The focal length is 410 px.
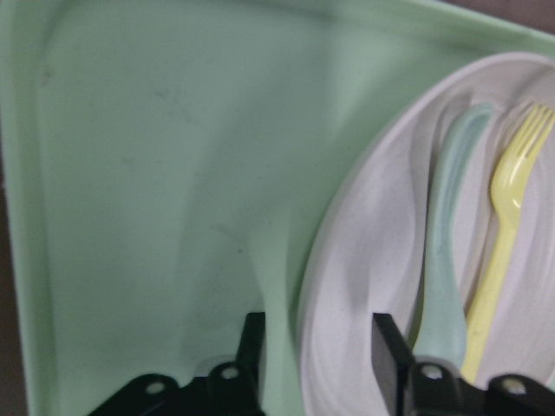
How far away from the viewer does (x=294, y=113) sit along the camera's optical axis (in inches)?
6.52

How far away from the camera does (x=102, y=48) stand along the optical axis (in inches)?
5.05

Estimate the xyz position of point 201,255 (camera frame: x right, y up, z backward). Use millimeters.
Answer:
(-32, -19, -158)

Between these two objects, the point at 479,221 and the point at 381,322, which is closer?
the point at 381,322

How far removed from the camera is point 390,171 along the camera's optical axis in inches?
7.21

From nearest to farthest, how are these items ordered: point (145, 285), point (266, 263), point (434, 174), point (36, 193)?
1. point (36, 193)
2. point (145, 285)
3. point (266, 263)
4. point (434, 174)

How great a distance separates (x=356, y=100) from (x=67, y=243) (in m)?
0.128

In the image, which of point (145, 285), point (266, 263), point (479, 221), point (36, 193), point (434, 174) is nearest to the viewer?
point (36, 193)

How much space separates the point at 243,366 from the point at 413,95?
0.146 metres

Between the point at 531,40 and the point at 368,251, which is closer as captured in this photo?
the point at 368,251

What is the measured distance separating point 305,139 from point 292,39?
0.129 ft

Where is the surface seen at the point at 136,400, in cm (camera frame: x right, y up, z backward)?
(-3.7, -4.8, -10.0)

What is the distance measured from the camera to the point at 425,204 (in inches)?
7.69

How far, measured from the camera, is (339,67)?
0.563ft

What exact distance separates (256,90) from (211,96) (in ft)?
0.060

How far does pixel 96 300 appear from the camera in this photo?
5.62 inches

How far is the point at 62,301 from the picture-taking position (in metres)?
0.137

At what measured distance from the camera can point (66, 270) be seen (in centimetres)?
13.6

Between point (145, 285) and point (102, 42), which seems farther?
point (145, 285)

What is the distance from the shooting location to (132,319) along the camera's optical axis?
0.150m

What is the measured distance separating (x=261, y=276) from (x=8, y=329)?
91 millimetres

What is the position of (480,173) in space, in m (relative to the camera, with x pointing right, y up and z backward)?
(0.100, 0.017, -0.207)
